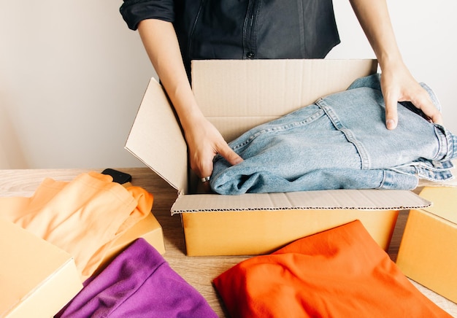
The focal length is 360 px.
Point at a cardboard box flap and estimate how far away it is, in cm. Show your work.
Location: (301, 202)
Edge pixels: (171, 206), (430, 202)
Span in the image = √((430 − 171)² + (206 − 202)²) = 259 px
True span ≈ 38.5 cm
Depth = focal length × true span / span in the image = 360 × 38.5 / 259 = 53.5 cm
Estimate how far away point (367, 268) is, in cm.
51.5
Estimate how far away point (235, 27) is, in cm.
79.3
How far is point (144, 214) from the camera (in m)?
0.602
